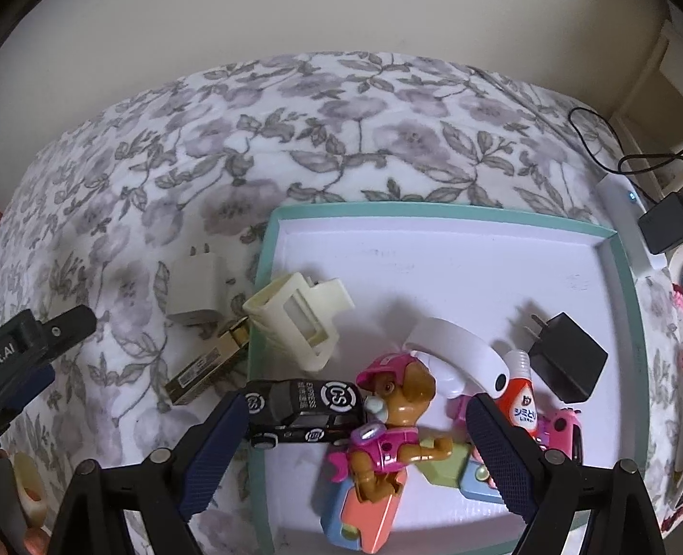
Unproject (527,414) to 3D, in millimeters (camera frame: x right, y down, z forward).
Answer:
(104, 74, 128)

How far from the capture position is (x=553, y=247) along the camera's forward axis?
0.666ft

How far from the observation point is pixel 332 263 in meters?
0.207

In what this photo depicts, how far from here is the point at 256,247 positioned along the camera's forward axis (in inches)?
8.62

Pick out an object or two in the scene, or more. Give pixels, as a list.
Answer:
- tray [628,281]

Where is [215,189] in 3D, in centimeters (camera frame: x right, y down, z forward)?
(-11.5, -8.3, 24.5)

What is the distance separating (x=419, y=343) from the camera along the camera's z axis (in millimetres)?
146

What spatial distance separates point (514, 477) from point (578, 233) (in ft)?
0.732

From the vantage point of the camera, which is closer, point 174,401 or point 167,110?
point 174,401

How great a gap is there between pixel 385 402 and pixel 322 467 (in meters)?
0.069

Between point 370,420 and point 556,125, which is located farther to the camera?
point 556,125

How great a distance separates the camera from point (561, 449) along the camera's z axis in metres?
0.113

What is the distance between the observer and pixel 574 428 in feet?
0.436

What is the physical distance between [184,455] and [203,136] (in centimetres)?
32.1

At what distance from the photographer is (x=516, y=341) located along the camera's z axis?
0.177m

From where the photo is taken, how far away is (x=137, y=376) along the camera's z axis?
186 millimetres

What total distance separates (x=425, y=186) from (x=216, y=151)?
20.2cm

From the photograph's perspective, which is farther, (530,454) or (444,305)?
(444,305)
